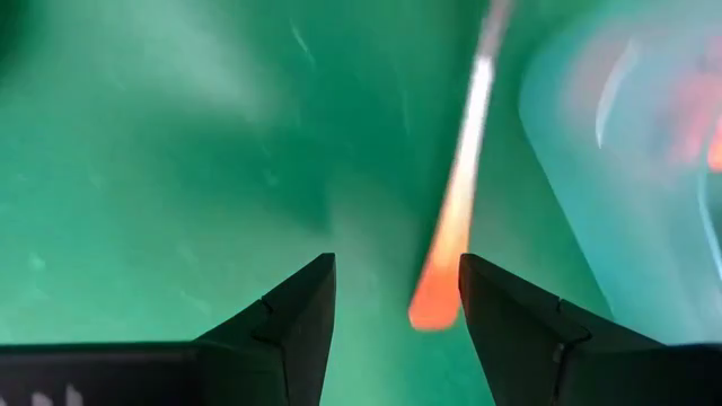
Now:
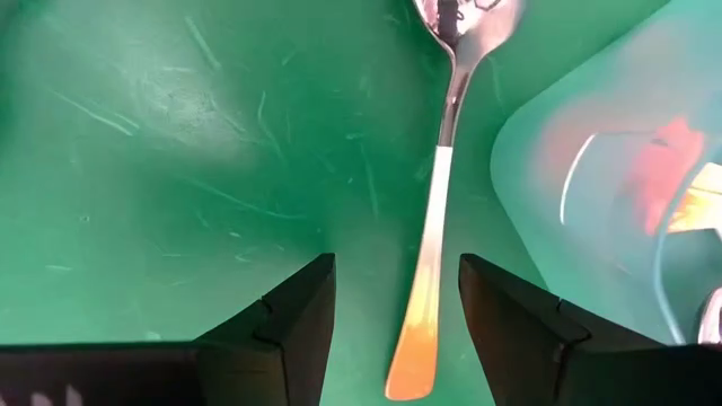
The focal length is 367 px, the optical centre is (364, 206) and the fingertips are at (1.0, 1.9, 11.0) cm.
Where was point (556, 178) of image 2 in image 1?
[589, 103]
